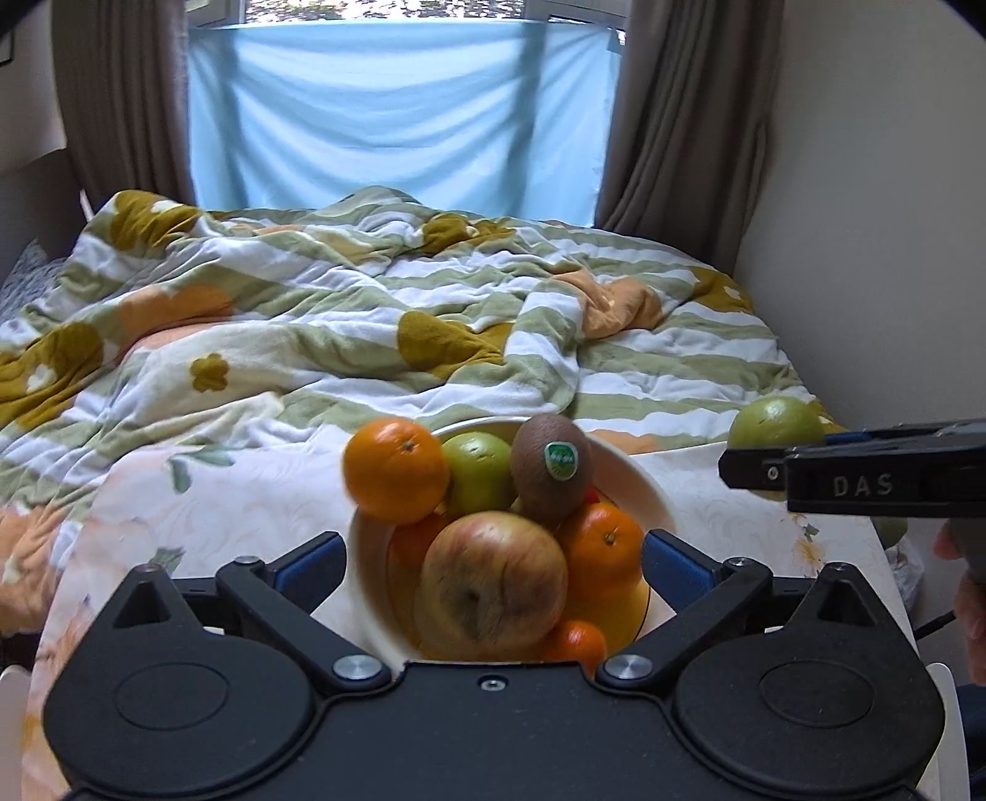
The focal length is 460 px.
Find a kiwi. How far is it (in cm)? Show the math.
Position in the image: (552, 472)
Opposite edges: (545, 413), (558, 521)
Size in pixels = sqrt((558 - 545)^2 + (521 - 413)^2) = 109 px
Physical size: about 6.0 cm
Depth = focal length * physical size / size in pixels = 460 * 6.0 / 109 = 25.3 cm
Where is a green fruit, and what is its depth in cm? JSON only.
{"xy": [478, 472], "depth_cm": 25.8}
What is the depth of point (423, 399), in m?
0.622
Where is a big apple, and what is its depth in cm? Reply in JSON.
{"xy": [497, 586], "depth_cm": 18.8}
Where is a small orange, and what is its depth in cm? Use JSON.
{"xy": [577, 641], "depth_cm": 20.3}
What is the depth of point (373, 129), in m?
1.114
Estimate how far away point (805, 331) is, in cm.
90.1
